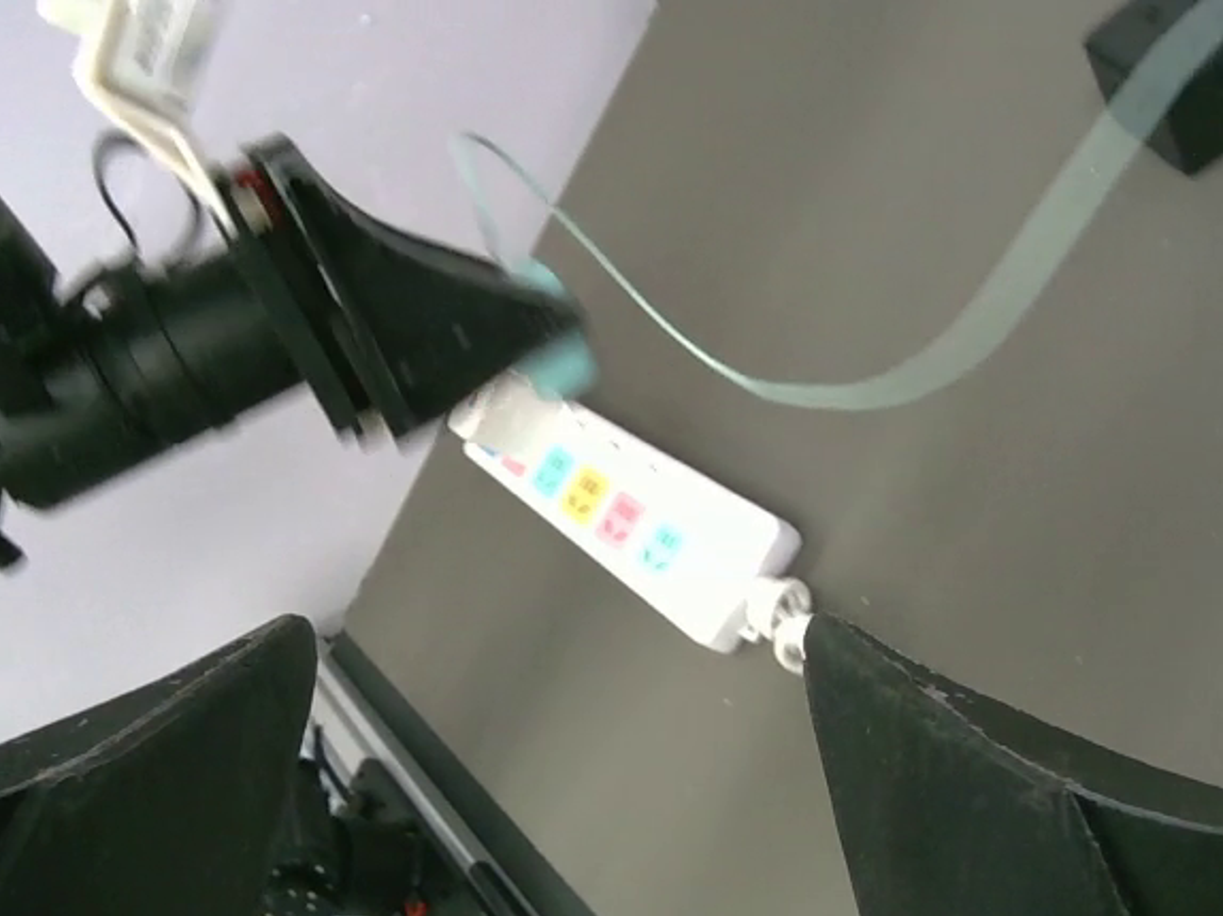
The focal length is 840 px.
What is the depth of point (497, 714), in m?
0.581
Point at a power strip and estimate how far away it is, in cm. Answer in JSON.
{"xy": [680, 542], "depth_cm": 47.8}
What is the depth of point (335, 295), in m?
0.267
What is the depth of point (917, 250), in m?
0.469
